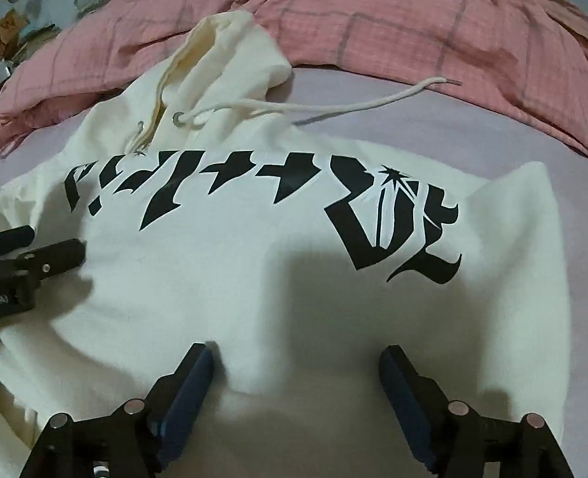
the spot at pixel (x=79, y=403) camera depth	9 centimetres
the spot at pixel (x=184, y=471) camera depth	8 centimetres
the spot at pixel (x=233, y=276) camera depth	12 centimetres
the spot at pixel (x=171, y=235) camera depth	14 centimetres
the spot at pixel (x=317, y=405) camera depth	9 centimetres
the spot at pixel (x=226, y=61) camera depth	25 centimetres
